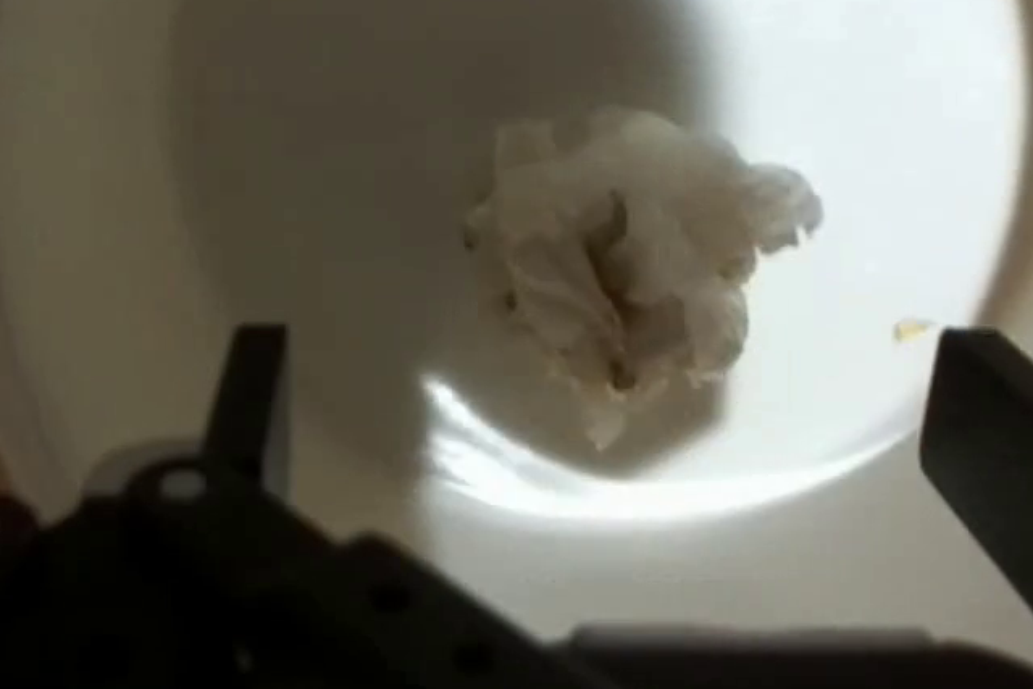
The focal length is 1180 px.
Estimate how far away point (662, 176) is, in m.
0.200
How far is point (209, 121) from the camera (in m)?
0.226
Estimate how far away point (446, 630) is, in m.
0.088
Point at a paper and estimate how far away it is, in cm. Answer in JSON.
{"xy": [651, 242], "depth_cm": 19.7}
